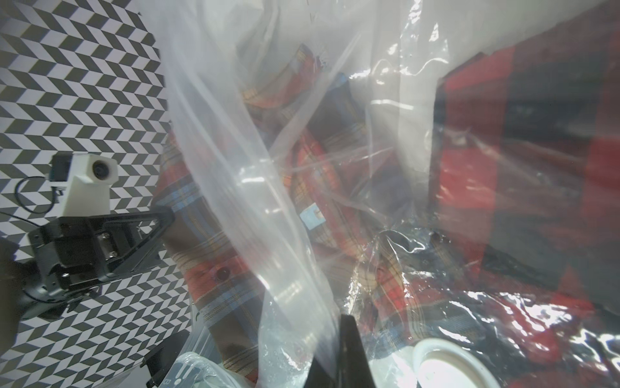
the spot at 61,366 depth from viewpoint: 52.0 cm
true distance the spot at 61,366 to the spot at 79,367: 3.7 cm
the spot at 79,367 distance to camera: 54.6 cm
farther target (the spot at 321,374, the spot at 138,96): the spot at 138,96
closest to lens, the spot at 171,301 or the spot at 107,302: the spot at 107,302
Distance (the spot at 321,374, the spot at 138,96): 64.3 cm
straight-line distance the spot at 86,352 to the spot at 171,301: 19.6 cm
the spot at 86,352 observed depth: 54.8 cm
